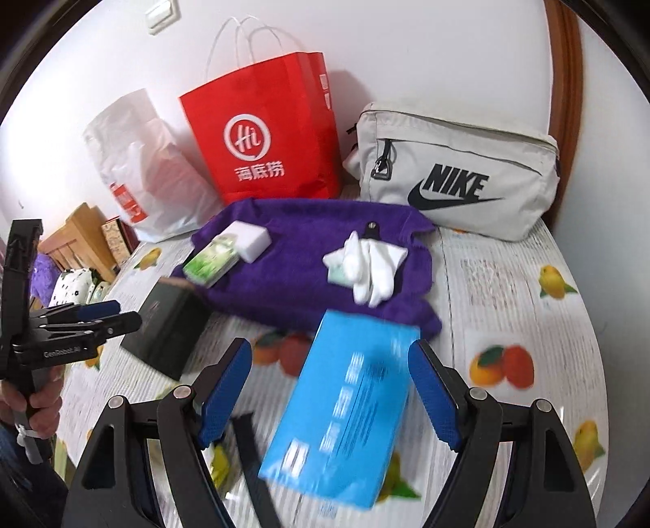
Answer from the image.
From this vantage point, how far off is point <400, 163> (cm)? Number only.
32.6
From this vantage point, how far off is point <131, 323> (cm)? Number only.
17.3
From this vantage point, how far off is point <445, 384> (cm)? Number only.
7.8
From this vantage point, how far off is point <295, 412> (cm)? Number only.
16.9
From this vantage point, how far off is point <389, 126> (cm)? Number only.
31.5
